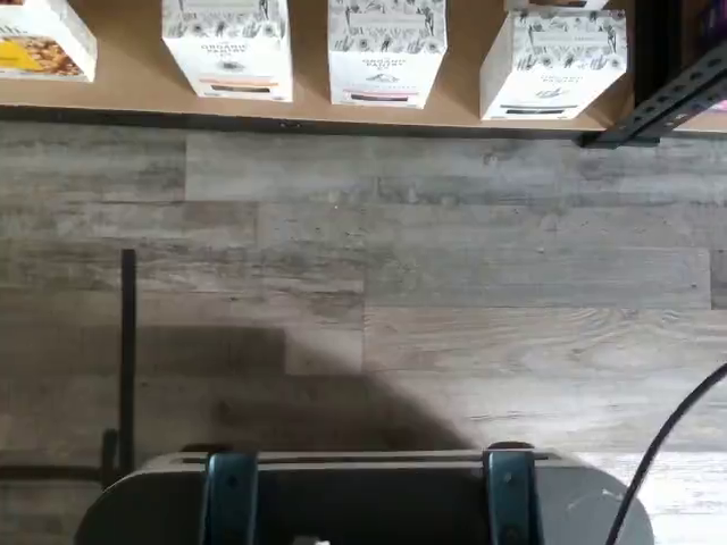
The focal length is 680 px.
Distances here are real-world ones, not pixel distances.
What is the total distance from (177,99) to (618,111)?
56.9 cm

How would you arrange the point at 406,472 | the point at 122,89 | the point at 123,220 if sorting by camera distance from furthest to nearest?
the point at 123,220, the point at 122,89, the point at 406,472

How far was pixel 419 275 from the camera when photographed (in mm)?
944

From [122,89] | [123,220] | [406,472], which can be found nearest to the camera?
[406,472]

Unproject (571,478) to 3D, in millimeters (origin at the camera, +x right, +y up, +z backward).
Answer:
(174, -169, -602)

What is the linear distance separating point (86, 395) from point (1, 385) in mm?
112

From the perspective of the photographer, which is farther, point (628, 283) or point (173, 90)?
point (628, 283)

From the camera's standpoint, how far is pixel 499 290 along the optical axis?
0.95 metres

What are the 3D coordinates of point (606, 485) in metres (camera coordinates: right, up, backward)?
(0.204, -0.175, -0.604)

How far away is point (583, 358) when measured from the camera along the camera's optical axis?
94.8 cm

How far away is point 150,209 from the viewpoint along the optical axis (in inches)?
36.76

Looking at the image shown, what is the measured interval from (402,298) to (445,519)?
394 millimetres

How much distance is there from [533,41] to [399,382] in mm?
462

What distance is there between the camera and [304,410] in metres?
0.93

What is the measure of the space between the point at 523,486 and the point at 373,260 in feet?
1.42

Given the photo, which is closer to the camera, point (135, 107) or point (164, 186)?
point (135, 107)

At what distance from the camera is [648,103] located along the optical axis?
0.79 metres

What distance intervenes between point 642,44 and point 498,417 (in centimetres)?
52.0

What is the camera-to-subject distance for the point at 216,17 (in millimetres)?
696

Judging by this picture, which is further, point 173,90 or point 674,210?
point 674,210

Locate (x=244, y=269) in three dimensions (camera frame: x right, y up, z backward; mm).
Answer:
(-176, 21, -934)

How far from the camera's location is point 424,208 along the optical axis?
952mm

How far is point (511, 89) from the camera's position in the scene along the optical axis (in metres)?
0.77
